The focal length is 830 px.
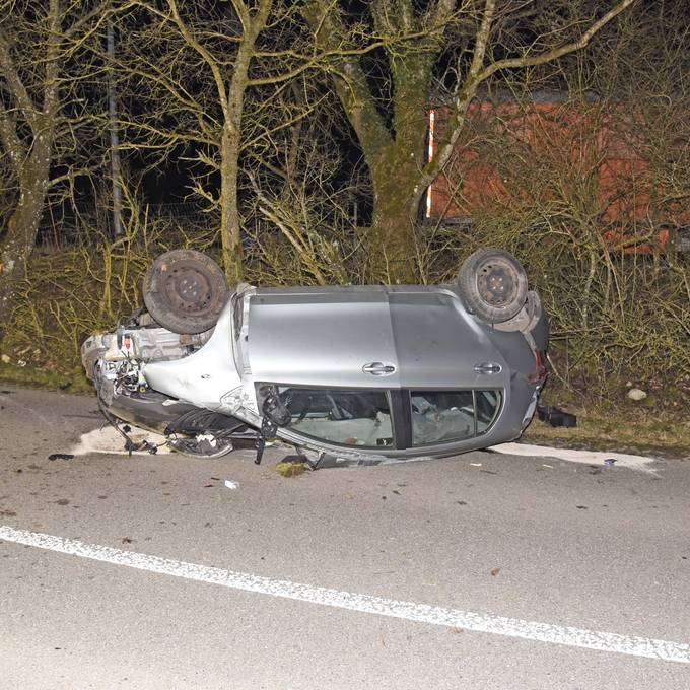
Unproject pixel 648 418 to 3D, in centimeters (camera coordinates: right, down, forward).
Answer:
(305, 74, 830)

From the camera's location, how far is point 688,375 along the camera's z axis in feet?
30.0

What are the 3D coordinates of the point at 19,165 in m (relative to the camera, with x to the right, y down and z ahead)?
(-4.50, -2.48, 11.42)

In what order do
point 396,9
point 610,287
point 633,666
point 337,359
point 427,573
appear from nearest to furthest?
point 633,666 < point 427,573 < point 337,359 < point 610,287 < point 396,9

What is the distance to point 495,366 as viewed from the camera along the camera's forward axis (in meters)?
6.17

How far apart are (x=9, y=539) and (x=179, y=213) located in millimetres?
8401

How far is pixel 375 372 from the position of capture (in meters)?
5.84

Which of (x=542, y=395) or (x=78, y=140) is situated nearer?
(x=542, y=395)

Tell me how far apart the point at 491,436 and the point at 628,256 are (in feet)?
17.5

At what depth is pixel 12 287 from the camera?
36.6ft

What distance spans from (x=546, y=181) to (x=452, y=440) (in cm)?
446

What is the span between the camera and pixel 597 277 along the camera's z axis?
9258mm

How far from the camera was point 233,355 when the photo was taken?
6.00m

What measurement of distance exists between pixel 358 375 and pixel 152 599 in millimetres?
2091

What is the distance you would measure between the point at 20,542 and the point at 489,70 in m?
7.09

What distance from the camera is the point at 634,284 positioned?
883cm

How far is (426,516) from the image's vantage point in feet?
18.6

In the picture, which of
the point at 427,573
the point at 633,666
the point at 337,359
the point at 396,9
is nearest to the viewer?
the point at 633,666

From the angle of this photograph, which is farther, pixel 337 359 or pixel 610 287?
pixel 610 287

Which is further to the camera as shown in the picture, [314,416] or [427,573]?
[314,416]

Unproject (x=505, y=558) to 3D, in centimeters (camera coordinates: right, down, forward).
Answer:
(99, 131, 508)

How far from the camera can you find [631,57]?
1009cm

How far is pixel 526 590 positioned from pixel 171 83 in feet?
26.4
